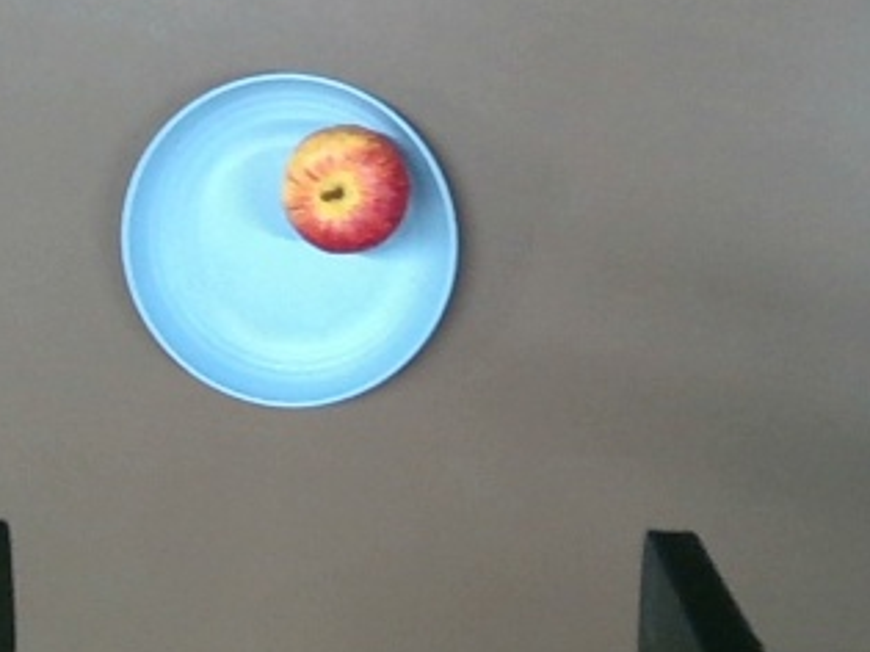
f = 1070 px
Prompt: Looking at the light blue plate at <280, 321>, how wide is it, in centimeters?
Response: 20 centimeters or so.

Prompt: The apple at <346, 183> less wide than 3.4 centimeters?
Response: No.

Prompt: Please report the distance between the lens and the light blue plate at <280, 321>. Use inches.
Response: Looks like 26 inches.

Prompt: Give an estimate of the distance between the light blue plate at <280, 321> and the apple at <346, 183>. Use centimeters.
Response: It comes to 12 centimeters.

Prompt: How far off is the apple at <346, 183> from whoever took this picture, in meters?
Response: 0.59 meters from the camera.

